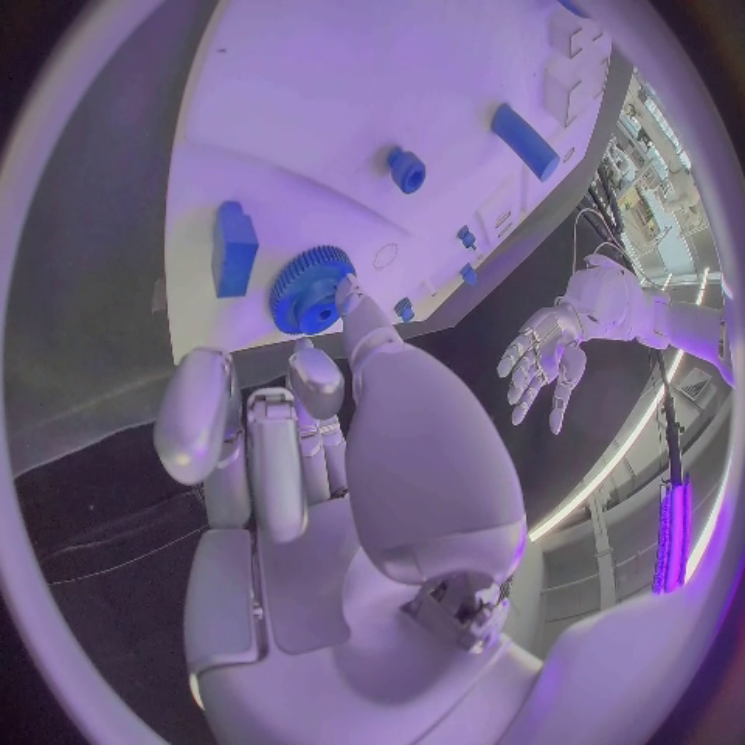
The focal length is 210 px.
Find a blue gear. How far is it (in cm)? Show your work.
Pixel: (309, 289)
Endpoints: (294, 334), (324, 246)
Size in the image = sqrt((324 - 294)^2 + (334 - 246)^2) = 93 px
Physical size: about 5.5 cm
Depth = focal length * physical size / size in the image = 210 * 5.5 / 93 = 12.4 cm
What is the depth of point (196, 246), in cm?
6.4
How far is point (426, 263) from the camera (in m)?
0.206
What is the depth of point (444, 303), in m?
0.399
